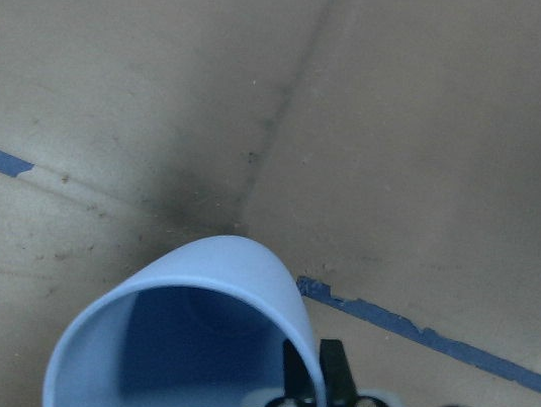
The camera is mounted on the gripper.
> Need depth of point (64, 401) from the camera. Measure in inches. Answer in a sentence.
Point (64, 401) sits about 6.2 inches away.
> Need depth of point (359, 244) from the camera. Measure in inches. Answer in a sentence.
Point (359, 244) sits about 9.9 inches away.
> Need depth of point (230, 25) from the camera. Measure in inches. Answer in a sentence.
Point (230, 25) sits about 9.2 inches away.
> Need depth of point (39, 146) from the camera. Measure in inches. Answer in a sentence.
Point (39, 146) sits about 9.5 inches away.
